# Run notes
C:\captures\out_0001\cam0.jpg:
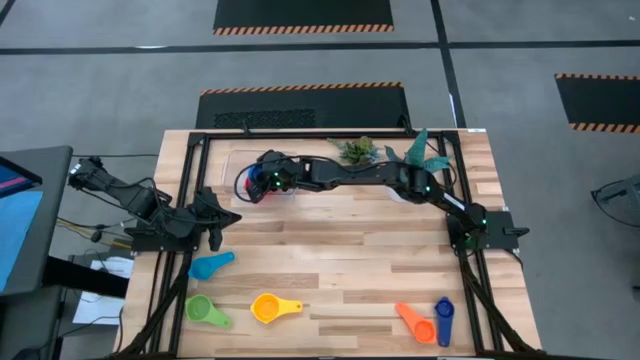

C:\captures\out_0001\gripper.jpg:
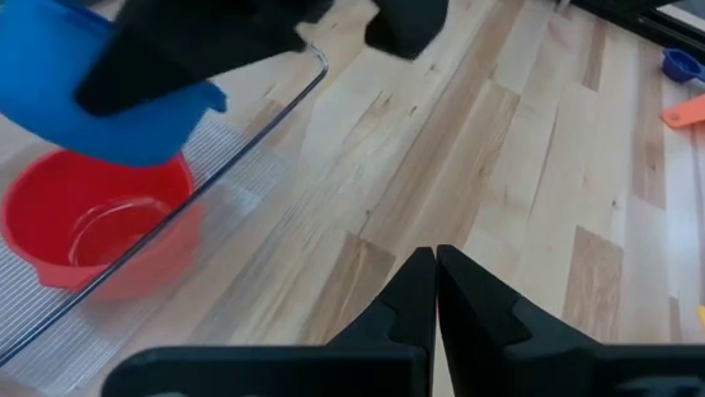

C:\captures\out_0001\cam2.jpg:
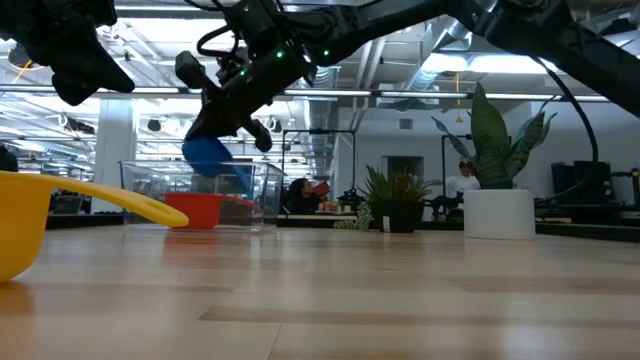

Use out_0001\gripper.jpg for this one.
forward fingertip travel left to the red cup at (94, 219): 0.138 metres
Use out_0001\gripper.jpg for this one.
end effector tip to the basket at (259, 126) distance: 0.274 metres
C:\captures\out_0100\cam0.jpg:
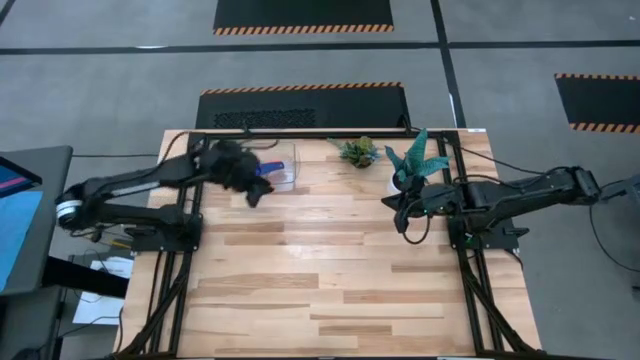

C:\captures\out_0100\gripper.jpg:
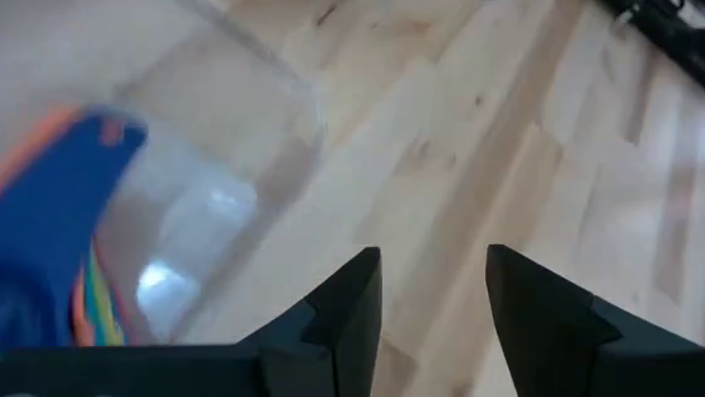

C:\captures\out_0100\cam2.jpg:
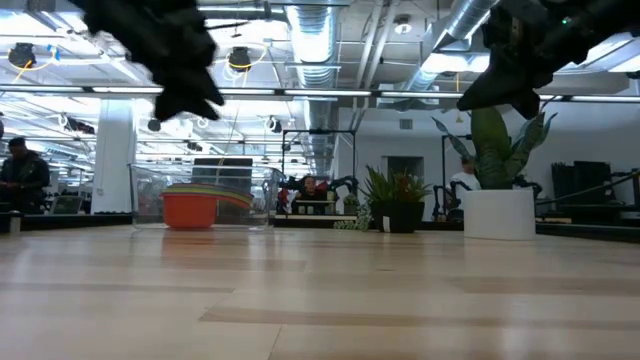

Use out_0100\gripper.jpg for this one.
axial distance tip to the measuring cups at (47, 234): 0.049 metres
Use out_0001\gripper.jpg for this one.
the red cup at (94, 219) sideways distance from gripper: left by 0.200 metres
